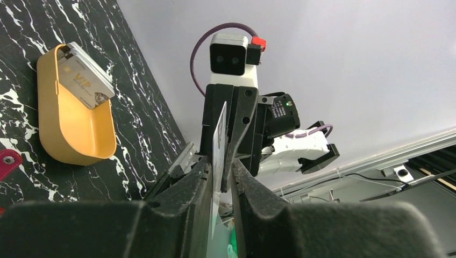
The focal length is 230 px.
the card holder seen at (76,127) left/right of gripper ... left
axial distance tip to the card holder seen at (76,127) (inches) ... 6.2
